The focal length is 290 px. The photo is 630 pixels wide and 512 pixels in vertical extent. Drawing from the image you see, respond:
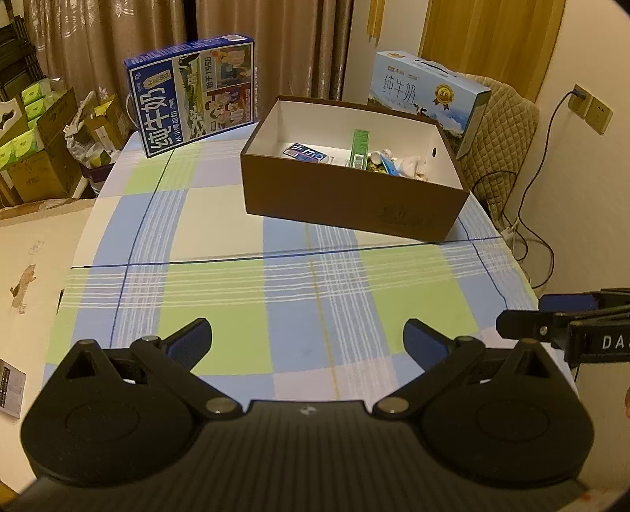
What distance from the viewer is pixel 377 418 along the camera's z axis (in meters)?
0.057

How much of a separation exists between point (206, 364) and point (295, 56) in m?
1.504

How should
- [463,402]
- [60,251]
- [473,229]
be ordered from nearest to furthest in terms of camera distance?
[463,402] → [473,229] → [60,251]

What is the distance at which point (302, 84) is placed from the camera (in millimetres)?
1395

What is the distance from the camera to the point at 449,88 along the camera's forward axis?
50.6 cm

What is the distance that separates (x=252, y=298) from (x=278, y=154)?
0.338 metres

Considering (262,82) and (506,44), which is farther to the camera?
(262,82)

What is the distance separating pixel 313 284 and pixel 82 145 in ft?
3.660

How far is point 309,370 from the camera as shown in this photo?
32.5cm

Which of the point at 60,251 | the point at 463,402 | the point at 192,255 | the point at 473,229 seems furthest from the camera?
the point at 60,251

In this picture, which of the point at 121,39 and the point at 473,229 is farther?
the point at 121,39

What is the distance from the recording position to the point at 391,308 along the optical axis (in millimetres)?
387

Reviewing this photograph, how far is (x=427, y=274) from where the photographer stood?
1.403 feet

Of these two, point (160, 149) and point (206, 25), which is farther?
point (206, 25)

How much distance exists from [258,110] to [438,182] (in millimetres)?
1308

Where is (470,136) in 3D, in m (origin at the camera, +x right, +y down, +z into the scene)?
(0.394, -0.275, 0.594)

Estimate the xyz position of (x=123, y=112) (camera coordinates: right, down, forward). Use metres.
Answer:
(-0.791, -0.592, 0.980)

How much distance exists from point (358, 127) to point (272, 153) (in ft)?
0.618

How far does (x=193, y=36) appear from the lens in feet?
3.722

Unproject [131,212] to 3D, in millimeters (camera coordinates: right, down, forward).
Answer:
(-322, -69, 465)

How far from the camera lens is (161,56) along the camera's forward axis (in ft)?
1.398

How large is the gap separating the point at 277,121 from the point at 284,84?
109.3 centimetres

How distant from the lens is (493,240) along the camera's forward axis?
1.588 feet
